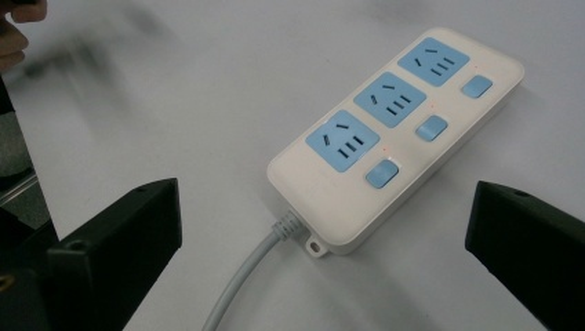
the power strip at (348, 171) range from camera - 17.5 centimeters
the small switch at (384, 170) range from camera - 17.1 centimeters
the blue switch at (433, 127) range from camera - 17.7 centimeters
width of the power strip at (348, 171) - 7.2 centimeters
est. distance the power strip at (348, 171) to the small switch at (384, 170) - 2.0 centimeters
